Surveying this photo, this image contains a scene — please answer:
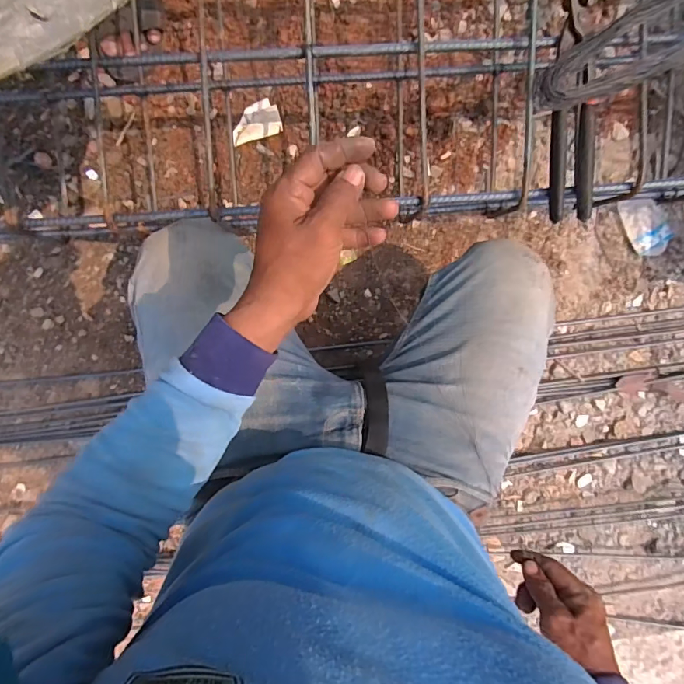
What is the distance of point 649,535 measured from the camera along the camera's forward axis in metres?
0.85

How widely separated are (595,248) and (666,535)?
54.0 cm

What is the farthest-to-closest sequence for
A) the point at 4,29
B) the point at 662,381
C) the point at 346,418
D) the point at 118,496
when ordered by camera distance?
the point at 662,381
the point at 346,418
the point at 118,496
the point at 4,29

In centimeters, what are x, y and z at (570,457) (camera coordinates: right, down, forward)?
(40.6, 20.7, 82.1)

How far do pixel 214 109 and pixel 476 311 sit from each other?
52.3 cm

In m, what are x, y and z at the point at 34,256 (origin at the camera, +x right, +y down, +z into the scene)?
(-0.506, -0.140, 0.710)

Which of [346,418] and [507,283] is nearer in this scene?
[346,418]

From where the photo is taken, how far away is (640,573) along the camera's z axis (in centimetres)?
84.8

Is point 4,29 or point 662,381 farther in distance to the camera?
point 662,381

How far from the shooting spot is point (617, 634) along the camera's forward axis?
838 mm

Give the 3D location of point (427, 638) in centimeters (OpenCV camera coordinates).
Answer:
(4.0, 14.1, 21.3)

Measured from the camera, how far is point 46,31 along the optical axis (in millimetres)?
163

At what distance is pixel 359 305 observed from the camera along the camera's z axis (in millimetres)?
765

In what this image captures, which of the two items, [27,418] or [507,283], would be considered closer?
[507,283]

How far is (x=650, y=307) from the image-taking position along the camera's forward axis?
0.82 metres

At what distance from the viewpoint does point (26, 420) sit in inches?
28.41

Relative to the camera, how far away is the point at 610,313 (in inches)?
31.95

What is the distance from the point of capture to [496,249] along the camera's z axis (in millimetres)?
562

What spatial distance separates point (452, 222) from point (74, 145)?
2.066 ft

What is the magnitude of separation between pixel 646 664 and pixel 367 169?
1.05 meters

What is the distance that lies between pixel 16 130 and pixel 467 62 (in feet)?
2.39

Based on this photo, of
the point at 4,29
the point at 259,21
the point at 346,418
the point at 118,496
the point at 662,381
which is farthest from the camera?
the point at 662,381

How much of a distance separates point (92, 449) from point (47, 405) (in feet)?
1.80
